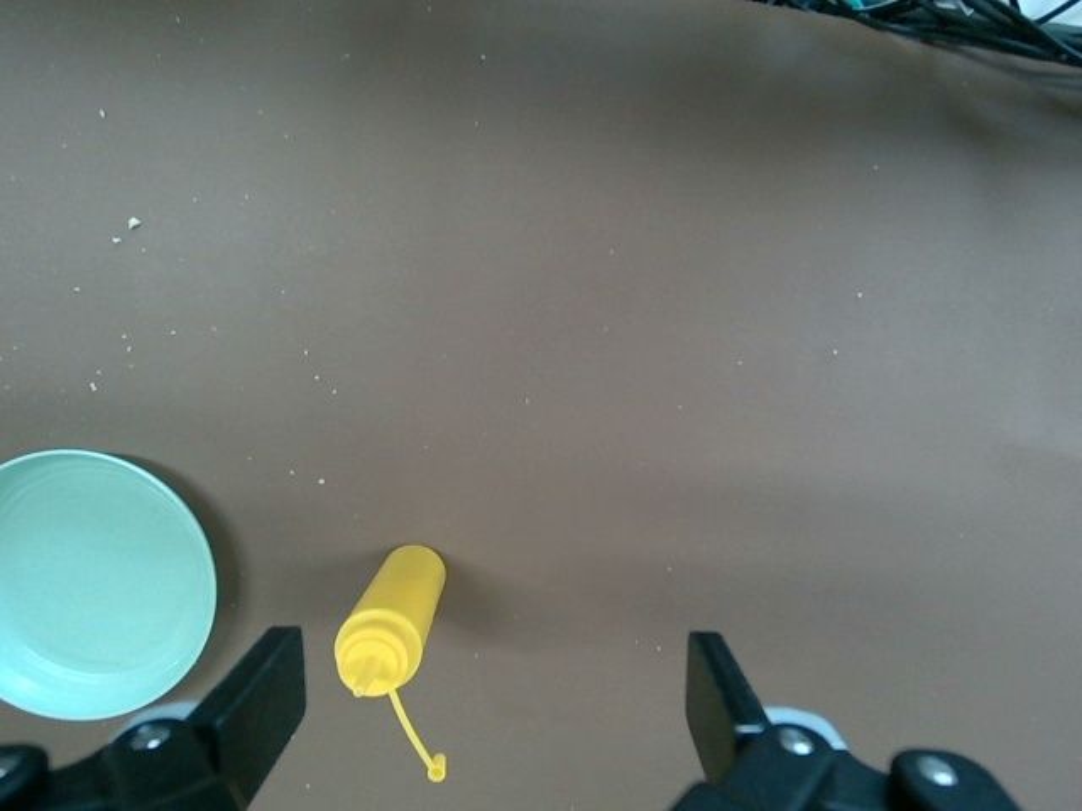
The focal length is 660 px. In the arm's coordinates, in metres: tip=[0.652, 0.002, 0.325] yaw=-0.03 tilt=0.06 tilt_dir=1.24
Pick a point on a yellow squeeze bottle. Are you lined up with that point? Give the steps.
Yellow squeeze bottle: at (381, 641)
Where the gripper would land: (518, 464)
Offset right in the picture ≈ -0.073 m
Offset up in the picture ≈ -0.074 m
Picture right, in the arm's axes = (cos(yaw), sin(yaw)) = (cos(-0.03), sin(-0.03)) = (1.000, -0.030)
Picture up, in the arm's axes = (-sin(yaw), cos(yaw)) = (0.030, 1.000)
Move = offset right × picture right + offset up × picture up = -0.073 × (1.000, -0.030) + (-0.074) × (0.030, 1.000) = (-0.075, -0.072) m
New position = tip + move = (0.652, 0.002) + (-0.075, -0.072) = (0.577, -0.070) m
Distance to move = √((-0.075)² + (-0.072)²) = 0.104 m
Lined up (within 0.02 m)? 0.104 ≥ 0.02, so no
